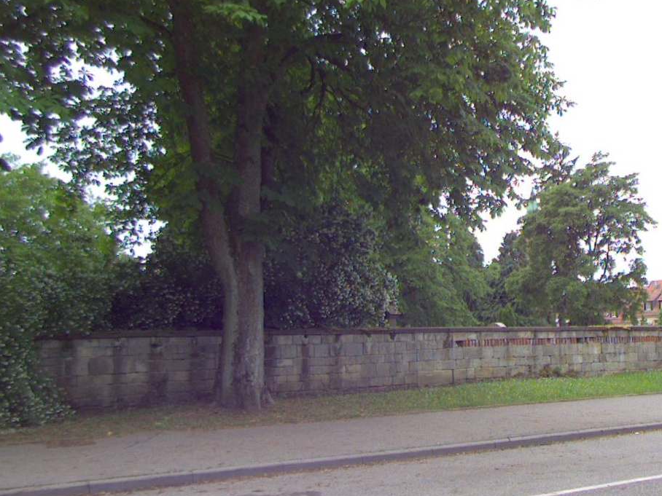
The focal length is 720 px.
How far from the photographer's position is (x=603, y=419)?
10.4 m

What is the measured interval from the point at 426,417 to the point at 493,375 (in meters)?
5.88

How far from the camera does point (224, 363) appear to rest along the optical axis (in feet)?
41.2

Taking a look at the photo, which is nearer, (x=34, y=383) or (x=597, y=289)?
(x=34, y=383)

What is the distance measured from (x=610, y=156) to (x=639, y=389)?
142 feet

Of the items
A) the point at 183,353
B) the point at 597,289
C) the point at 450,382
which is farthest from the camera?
the point at 597,289

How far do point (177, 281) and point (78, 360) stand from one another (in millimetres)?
2954

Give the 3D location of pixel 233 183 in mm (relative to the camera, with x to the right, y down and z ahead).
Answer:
(-1660, -1077, 13100)

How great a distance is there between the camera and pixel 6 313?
11.6 m

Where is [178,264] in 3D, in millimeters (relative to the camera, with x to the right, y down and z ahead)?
(-3090, 350, 15521)

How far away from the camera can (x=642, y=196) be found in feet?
182

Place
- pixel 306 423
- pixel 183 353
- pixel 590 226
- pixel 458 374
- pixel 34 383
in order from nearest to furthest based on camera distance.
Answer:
1. pixel 306 423
2. pixel 34 383
3. pixel 183 353
4. pixel 458 374
5. pixel 590 226

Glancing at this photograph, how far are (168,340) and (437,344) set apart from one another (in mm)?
5940

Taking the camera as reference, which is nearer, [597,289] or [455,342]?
[455,342]

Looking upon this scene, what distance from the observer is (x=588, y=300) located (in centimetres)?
5210

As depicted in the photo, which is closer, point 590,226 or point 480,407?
point 480,407

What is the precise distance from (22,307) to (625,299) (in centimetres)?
5521

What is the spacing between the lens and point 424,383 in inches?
604

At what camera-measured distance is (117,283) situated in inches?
575

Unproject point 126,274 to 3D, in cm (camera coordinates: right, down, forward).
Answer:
(-431, 59, 1622)

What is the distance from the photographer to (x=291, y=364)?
14882mm

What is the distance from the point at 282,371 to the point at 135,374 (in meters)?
2.77

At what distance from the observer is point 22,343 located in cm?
1182
